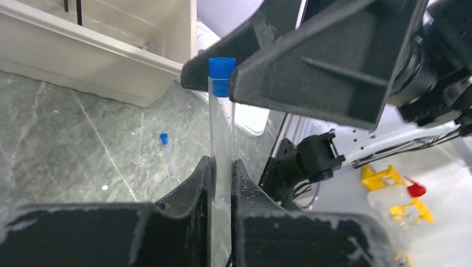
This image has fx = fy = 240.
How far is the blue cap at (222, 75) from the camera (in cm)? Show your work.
Real span ~ 1.7 cm
Edge pixels: (222, 57), (222, 97)
Span in pixels = 97 - 57 = 40 px
Distance = focal length * real span / span in pixels = 240 * 1.7 / 40 = 10.2 cm
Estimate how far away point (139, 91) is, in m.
0.369
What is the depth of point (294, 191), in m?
0.543
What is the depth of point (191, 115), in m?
0.486
